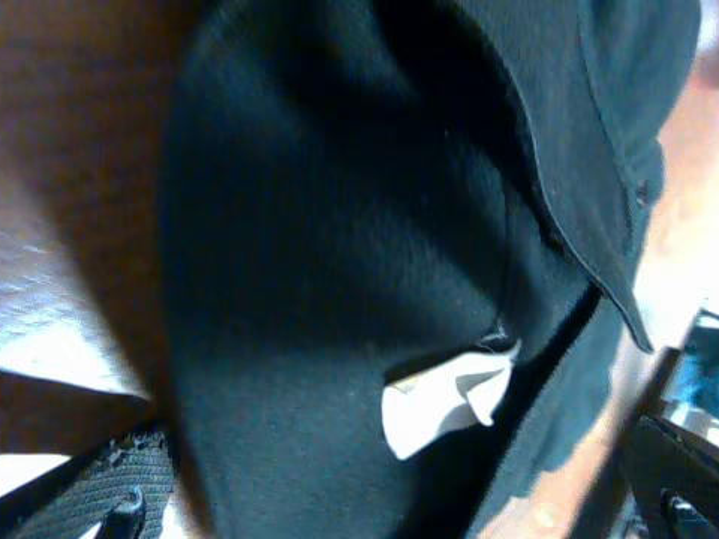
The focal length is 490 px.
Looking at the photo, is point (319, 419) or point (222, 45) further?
point (319, 419)

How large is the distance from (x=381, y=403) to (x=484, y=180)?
4.7 cm

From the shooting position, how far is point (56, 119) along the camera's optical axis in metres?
0.077

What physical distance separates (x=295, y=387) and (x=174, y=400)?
0.031 m

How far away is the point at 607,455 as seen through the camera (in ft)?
1.404

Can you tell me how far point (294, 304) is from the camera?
0.080 metres

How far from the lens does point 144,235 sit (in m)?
0.089

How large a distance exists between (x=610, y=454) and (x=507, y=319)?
42.3 cm

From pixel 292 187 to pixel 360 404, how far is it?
0.142 ft

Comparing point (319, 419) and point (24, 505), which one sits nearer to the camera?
point (24, 505)

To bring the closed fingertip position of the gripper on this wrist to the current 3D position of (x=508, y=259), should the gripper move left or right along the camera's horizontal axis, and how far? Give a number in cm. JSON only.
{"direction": "right", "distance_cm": 2.2}

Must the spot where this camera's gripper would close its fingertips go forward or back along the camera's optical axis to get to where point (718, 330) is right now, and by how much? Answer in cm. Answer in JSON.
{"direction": "forward", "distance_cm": 159.1}

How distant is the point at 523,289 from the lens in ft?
0.322

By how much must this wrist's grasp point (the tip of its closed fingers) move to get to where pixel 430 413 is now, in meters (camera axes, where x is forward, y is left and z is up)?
(0.007, -0.008, 0.003)

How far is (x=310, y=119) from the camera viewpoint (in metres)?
0.074

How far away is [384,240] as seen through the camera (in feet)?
0.268

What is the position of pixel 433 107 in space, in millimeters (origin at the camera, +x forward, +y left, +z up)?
(79, -12, 27)

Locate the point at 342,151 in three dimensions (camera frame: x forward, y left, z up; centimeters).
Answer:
(7.6, 0.3, 1.8)

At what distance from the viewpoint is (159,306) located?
0.094m

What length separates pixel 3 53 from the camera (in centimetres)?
7.1

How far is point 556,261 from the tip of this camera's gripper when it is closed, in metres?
0.051

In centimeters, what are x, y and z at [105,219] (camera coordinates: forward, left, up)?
(8.5, 4.2, 0.8)

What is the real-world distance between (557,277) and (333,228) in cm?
5.5

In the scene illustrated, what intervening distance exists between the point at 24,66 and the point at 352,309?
0.196ft
